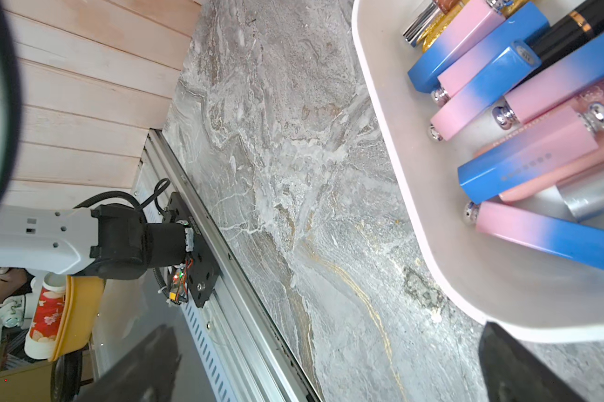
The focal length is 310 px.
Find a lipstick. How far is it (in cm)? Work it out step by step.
Position in the image: (591, 246)
Opposite edges: (539, 250), (548, 216)
Span in the image = sqrt((548 - 539)^2 + (250 - 216)^2) = 35 px
True span: about 1.9 cm
Distance = focal length * true span / span in the image = 310 * 1.9 / 35 = 16.8 cm
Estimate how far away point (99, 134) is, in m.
0.64
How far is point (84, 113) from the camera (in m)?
0.61
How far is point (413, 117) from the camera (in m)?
0.23
